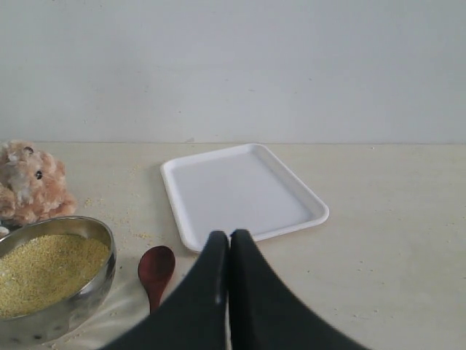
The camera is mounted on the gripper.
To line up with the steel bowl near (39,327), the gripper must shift left.
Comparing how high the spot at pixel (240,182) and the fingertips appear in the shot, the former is higher.
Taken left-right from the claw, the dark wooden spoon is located 3 inches left.
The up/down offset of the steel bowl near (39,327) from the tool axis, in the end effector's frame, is 6 inches down.
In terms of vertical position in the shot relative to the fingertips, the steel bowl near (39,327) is further down.
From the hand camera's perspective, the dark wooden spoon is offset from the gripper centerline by 7 inches down.
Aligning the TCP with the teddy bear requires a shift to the left.
